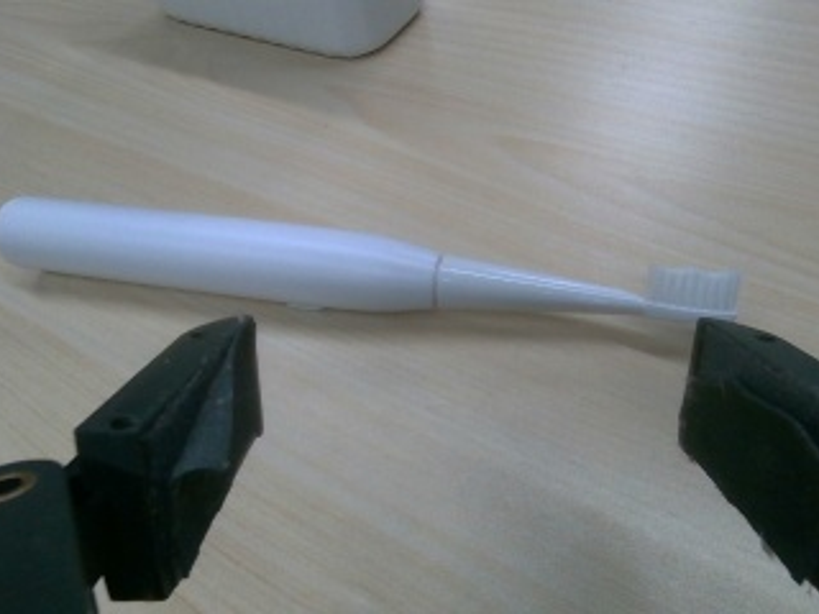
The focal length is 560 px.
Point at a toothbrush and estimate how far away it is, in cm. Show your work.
Position in the image: (313, 267)
Edges: (360, 310), (368, 234)
Span in pixels = sqrt((368 - 360)**2 + (310 - 234)**2) = 76 px
True span ~ 2.3 cm
Depth = focal length * true span / span in pixels = 560 * 2.3 / 76 = 16.9 cm
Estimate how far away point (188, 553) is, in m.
0.071
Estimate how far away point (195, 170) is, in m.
0.227
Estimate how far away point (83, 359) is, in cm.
17.8
